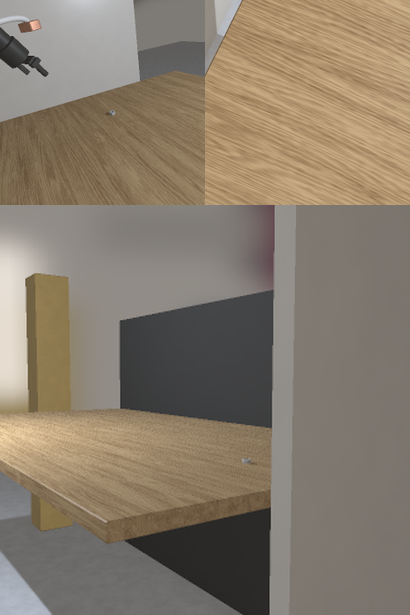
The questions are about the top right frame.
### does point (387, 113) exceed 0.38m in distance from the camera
no

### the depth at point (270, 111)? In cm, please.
25.2cm

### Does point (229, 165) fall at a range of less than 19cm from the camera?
no

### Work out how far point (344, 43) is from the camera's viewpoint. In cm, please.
26.5cm

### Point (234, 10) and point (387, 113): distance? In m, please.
0.923m

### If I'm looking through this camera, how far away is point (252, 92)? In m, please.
0.253m

